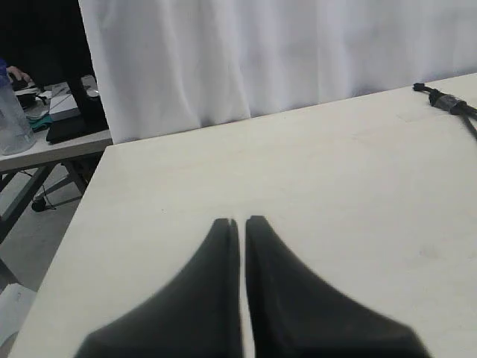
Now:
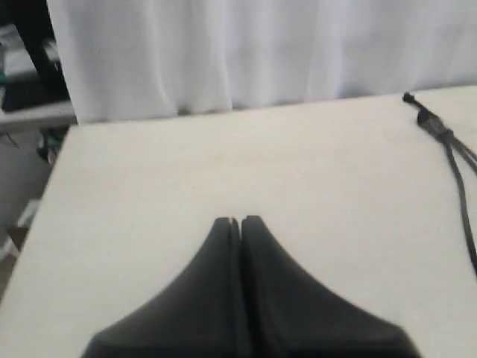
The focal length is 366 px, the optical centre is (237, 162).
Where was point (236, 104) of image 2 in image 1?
[254, 111]
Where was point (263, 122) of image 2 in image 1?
[280, 122]
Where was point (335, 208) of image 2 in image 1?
[355, 172]
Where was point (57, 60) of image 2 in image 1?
[95, 94]
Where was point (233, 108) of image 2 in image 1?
[252, 115]
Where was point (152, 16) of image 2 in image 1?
[172, 33]
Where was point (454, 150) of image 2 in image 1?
[472, 119]
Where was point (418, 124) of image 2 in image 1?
[431, 105]
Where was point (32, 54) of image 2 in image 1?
[74, 91]
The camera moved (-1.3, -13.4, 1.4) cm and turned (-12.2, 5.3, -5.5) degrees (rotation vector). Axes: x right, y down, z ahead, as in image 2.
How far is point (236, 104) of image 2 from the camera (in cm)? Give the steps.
In image 1: (254, 111)
Lens distortion: small
With the camera's turn undone = (254, 111) rotated by (12.2, -5.3, 5.5) degrees = (229, 28)
Shift in y = 28 - 104 = -76 px
Pixels from centre = 28 - 162 = -134 px
Depth = (focal length * move down - pixels from centre * move ahead) / shift = (366 * (-13.4) - (-134) * 1.4) / (-76) = (-4904.4 - (-187.6)) / (-76) = -4716.8 / (-76) = 62.1 cm
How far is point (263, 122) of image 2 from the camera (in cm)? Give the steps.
In image 1: (280, 122)
Lens distortion: small
With the camera's turn undone = (280, 122) rotated by (12.2, -5.3, 5.5) degrees = (255, 44)
Shift in y = 44 - 122 = -78 px
Pixels from centre = 44 - 162 = -118 px
Depth = (focal length * move down - pixels from centre * move ahead) / shift = (366 * (-13.4) - (-118) * 1.4) / (-78) = (-4904.4 - (-165.2)) / (-78) = -4739.2 / (-78) = 60.8 cm
